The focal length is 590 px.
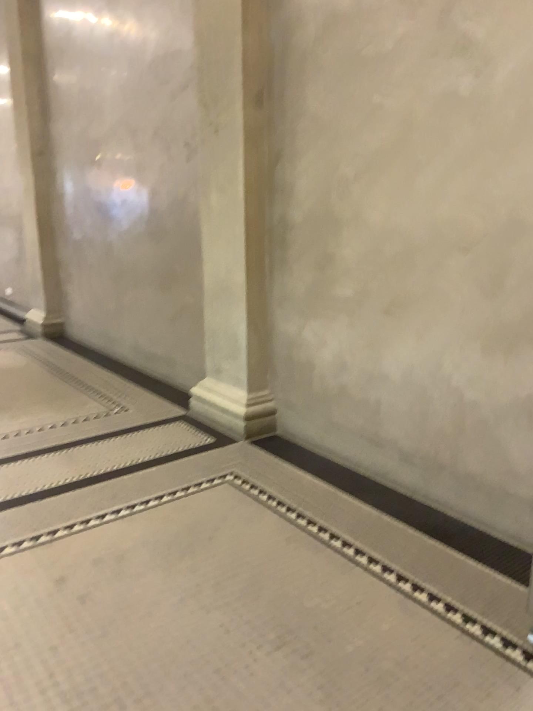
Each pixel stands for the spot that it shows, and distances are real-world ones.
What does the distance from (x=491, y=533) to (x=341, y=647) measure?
3.53ft

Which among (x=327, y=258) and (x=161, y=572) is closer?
(x=161, y=572)

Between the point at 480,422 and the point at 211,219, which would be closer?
the point at 480,422

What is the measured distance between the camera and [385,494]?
321cm

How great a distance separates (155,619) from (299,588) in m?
0.58

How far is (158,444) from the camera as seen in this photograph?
3902mm

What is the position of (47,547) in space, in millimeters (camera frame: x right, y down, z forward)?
(-1009, 886, 2709)

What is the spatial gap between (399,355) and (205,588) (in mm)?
1493

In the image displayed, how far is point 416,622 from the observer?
2205mm

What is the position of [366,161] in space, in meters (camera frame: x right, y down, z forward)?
(0.51, -0.99, 3.06)

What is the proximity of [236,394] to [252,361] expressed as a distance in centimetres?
26

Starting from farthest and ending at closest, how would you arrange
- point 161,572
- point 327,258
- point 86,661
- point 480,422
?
point 327,258 → point 480,422 → point 161,572 → point 86,661

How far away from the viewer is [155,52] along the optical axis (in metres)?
4.64

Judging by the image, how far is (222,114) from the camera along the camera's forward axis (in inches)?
146

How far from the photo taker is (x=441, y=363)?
2869mm

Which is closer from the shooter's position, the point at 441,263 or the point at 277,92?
the point at 441,263

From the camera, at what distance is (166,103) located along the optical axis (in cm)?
459

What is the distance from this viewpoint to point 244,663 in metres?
2.00

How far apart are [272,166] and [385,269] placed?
112cm

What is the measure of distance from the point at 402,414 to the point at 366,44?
6.16ft

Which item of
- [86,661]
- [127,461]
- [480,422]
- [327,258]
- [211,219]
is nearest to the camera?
[86,661]

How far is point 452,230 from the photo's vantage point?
8.90 feet

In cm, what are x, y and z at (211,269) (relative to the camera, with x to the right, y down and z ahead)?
(-39, -57, 403)
